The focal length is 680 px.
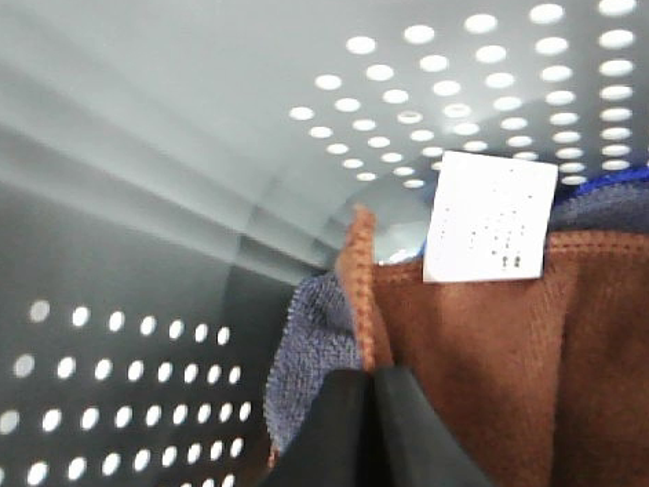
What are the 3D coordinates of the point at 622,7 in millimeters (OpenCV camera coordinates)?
(44, -35, 100)

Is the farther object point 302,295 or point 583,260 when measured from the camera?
point 302,295

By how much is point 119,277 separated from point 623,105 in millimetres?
108

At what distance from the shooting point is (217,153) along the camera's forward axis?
149mm

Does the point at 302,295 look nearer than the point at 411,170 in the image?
No

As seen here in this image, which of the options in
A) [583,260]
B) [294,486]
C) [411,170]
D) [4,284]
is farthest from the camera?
[411,170]

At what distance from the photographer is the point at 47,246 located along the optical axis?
130 mm

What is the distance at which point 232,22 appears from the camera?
110 millimetres

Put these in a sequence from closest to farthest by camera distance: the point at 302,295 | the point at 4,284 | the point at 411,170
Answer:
the point at 4,284 < the point at 411,170 < the point at 302,295

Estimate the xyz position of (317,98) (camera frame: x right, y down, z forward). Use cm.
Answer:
(-0.1, -2.9, 13.4)

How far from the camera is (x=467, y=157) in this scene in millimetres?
153

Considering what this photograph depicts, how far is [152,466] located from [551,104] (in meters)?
0.121

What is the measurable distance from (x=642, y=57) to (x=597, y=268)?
0.158ft

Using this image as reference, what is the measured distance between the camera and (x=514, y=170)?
0.151m

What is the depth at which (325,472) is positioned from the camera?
0.274 ft

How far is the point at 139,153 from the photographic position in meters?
0.137

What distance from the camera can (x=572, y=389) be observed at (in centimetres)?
13.1

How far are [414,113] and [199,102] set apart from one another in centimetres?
4.3

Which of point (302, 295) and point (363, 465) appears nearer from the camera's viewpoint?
point (363, 465)

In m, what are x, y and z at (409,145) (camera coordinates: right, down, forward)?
(0.020, -0.022, 0.155)

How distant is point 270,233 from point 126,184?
5.4cm

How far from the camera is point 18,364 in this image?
12.8 cm

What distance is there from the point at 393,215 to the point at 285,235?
0.032 metres
